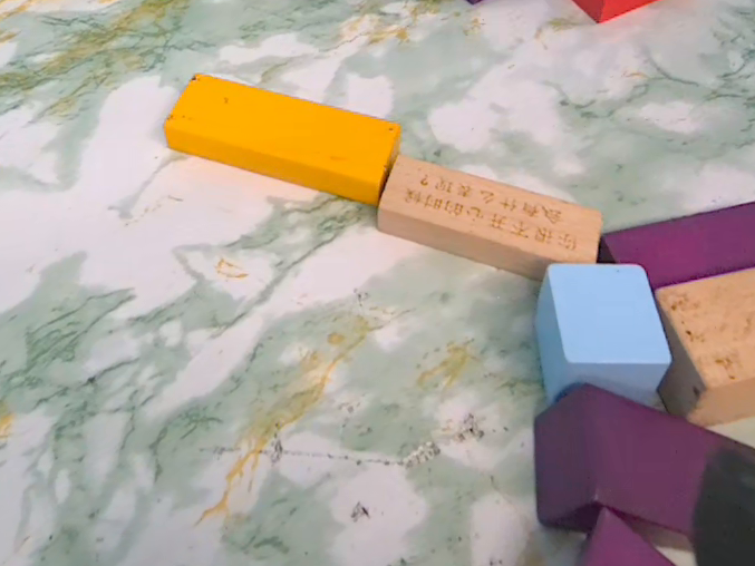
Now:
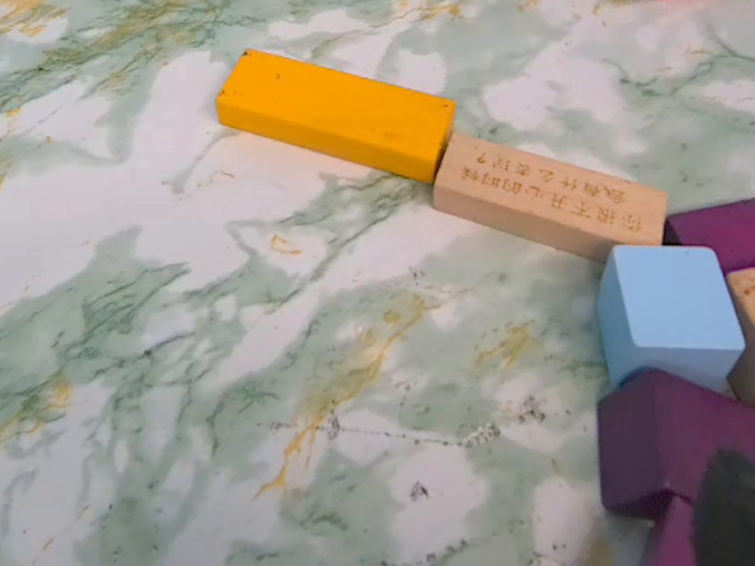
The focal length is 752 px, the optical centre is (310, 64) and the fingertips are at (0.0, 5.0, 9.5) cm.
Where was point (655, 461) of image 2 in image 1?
[588, 475]
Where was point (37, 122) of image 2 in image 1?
out of view
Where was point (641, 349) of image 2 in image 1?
[574, 365]
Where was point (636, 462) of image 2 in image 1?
[569, 477]
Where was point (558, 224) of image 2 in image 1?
[497, 244]
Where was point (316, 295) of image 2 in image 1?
[261, 319]
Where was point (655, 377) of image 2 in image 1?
[588, 392]
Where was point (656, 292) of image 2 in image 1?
[588, 309]
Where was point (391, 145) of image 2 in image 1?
[337, 168]
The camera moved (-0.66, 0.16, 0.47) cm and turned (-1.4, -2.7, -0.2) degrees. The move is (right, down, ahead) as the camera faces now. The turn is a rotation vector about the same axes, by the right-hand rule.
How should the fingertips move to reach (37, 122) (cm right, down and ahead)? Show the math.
In image 1: out of view, so can't triangulate
Depth by eye ≈ 31.8 cm
Right of the camera ≈ -11.6 cm
Down from the camera ≈ 2.3 cm
Offset = (right, down, depth) − fingertips = (-11.6, 2.3, 31.8) − (0.0, 5.0, 9.5) = (-11.6, -2.7, 22.3) cm
Between the fingers? no
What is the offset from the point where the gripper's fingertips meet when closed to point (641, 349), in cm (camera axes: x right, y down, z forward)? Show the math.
In image 1: (574, 365)
Lens distortion: small
With the camera's turn undone = (574, 365) rotated by (1.4, 2.7, 0.2) degrees = (611, 350)
Shift in x = 611 − 641 = -30 px
Pixels from centre = 611 − 310 = 301 px
Depth = (focal length × move right − pixels from centre × move ahead) / shift = (752 × (-0.66) − 301 × 0.47) / (-30) = (-496.32 − 141.47) / (-30) = -637.79 / (-30) = 21.3 cm
Right of the camera ≈ 9.3 cm
Down from the camera ≈ 7.6 cm
Offset = (right, down, depth) − fingertips = (9.3, 7.6, 21.3) − (0.0, 5.0, 9.5) = (9.3, 2.6, 11.8) cm
Between the fingers? no
